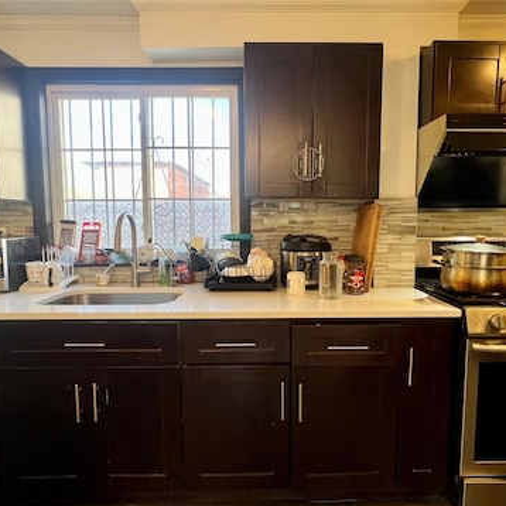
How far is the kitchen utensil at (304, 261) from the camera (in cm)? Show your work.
Edge pixels: (307, 234), (307, 287)
Real size: about 28.4 cm
Size in the image = 287 - 234 = 53 px
Focal length: about 420 px
Distance from the camera = focal length * real size / size in the image = 420 * 28.4 / 53 = 225.1 cm
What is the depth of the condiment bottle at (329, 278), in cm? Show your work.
Edge pixels: (331, 252), (330, 299)
Real size: about 22.3 cm
Size in the image = sqrt((331 - 330)^2 + (299 - 252)^2) = 47 px
Distance from the camera = focal length * real size / size in the image = 420 * 22.3 / 47 = 199.3 cm
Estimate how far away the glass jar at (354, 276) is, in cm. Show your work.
Edge pixels: (355, 254), (354, 294)
Real size: about 20.4 cm
Size in the image = sqrt((355 - 354)^2 + (294 - 254)^2) = 40 px
Distance from the camera = focal length * real size / size in the image = 420 * 20.4 / 40 = 214.2 cm
